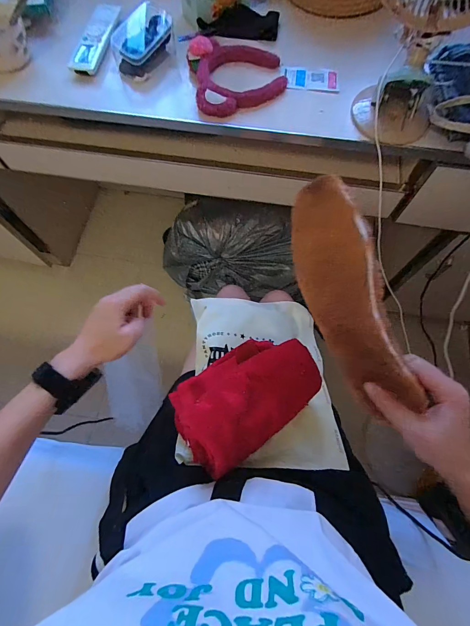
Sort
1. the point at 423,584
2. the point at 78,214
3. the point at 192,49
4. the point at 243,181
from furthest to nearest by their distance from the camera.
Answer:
the point at 78,214
the point at 243,181
the point at 192,49
the point at 423,584

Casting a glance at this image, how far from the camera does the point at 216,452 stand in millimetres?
348

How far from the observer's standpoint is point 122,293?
0.394 metres

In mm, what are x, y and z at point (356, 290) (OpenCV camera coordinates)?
(115, -21, 296)

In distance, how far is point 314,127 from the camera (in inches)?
21.87

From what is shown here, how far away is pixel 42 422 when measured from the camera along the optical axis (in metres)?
0.338

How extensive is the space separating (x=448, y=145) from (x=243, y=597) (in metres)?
0.675

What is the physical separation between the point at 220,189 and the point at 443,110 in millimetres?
635

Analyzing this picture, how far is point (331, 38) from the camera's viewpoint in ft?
1.989

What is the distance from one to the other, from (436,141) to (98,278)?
1.235 m

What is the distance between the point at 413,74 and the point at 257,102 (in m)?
0.245

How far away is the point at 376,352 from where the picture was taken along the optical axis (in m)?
0.294

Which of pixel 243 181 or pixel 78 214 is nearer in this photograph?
pixel 243 181

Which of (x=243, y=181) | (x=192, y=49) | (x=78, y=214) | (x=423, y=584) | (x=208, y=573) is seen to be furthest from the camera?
(x=78, y=214)

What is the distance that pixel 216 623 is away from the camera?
19.8cm

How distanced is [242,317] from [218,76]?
0.448 m

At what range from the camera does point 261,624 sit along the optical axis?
0.656 ft

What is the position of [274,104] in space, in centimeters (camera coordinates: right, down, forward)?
(7.1, -38.0, 56.8)

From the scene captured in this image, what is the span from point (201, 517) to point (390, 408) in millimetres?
215

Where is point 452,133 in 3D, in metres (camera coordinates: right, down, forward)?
(0.358, -0.295, 0.514)

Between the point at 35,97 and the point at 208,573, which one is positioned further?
the point at 35,97

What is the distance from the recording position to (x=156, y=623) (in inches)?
7.68

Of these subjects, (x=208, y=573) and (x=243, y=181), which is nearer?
(x=208, y=573)
